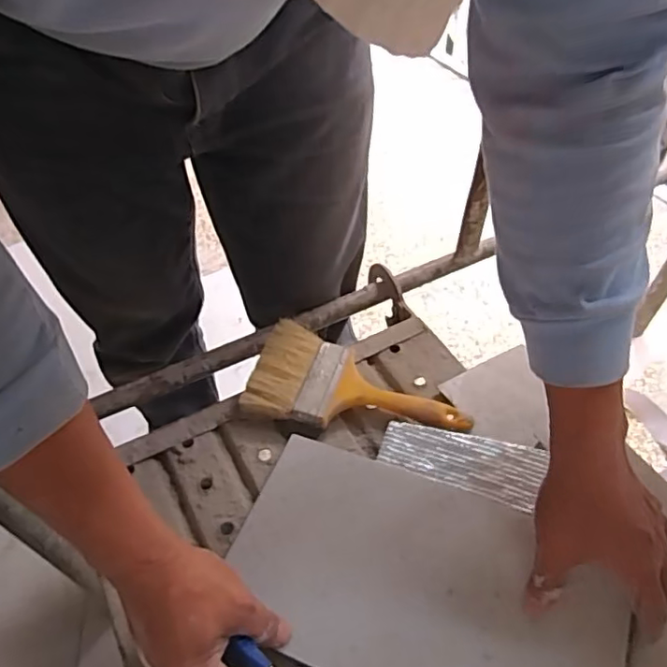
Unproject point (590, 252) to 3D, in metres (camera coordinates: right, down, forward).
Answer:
(0.146, -0.045, 0.320)

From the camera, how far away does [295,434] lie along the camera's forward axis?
0.52 metres

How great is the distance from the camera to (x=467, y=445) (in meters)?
0.51

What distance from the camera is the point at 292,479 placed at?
49.6 centimetres

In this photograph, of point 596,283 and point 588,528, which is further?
point 588,528

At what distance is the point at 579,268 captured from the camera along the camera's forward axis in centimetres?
32.5

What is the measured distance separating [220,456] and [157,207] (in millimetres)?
250

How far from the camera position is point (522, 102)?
310 millimetres

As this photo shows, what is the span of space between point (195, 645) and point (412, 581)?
17.1 centimetres

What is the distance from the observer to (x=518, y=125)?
31.7 cm

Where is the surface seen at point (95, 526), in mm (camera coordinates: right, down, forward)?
(-139, 114, 329)

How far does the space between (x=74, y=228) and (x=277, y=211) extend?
0.19 meters

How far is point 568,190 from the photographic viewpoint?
1.035ft

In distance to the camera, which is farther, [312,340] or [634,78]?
[312,340]

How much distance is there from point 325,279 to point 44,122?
302 millimetres

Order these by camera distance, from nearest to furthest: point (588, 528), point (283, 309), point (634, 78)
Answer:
point (634, 78)
point (588, 528)
point (283, 309)

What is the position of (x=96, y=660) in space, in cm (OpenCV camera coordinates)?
(-36.0, 50.0, 84.3)

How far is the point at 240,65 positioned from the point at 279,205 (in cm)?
13.8

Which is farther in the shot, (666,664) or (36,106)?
(36,106)

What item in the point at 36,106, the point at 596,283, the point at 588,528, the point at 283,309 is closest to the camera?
the point at 596,283

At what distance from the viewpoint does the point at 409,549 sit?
0.45 m

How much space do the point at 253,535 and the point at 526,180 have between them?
0.34m

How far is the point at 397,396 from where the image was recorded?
55.7cm
